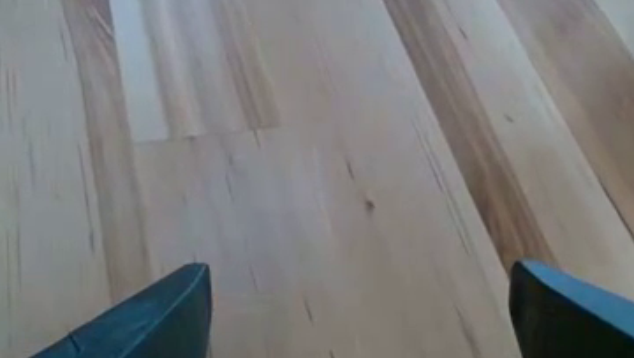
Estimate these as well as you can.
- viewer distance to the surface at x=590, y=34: 0.208 m.
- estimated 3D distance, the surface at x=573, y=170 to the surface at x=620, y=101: 0.040 m.
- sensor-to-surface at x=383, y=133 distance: 0.165 m.
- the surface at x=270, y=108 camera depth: 0.161 m.
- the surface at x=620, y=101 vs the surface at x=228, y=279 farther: The surface at x=620, y=101.
